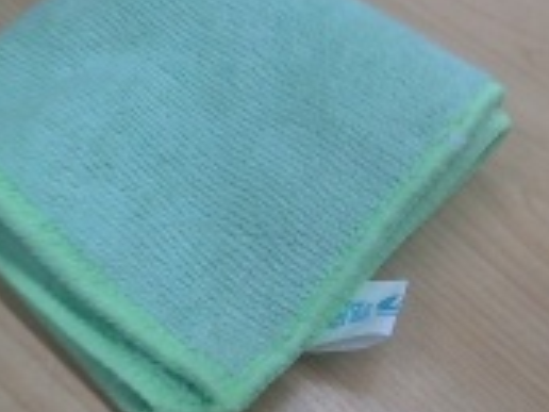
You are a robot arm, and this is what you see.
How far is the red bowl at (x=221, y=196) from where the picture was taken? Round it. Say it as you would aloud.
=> not in view
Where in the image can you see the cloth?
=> (x=196, y=177)
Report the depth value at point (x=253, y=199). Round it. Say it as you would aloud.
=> six inches
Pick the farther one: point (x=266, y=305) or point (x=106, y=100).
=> point (x=106, y=100)
